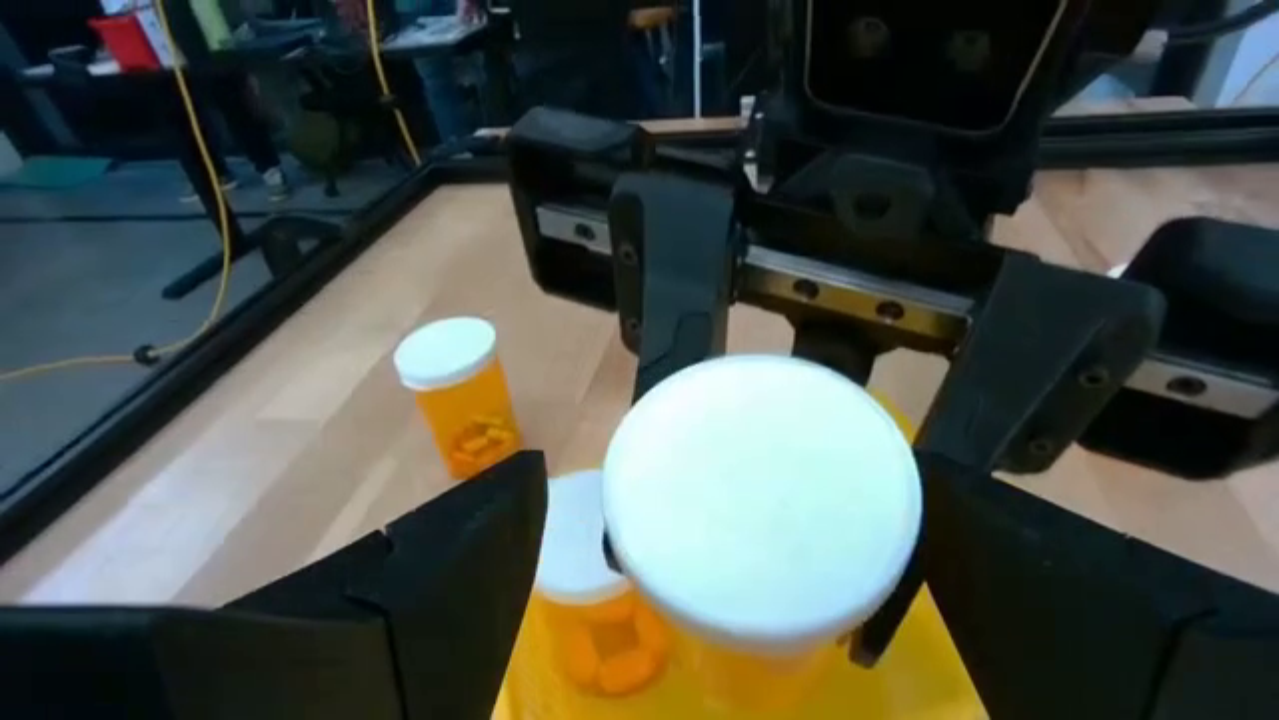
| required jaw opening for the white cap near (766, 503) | 1.6 inches |
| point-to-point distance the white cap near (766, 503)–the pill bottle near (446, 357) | 8.4 inches |
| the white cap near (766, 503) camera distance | 3.3 inches |
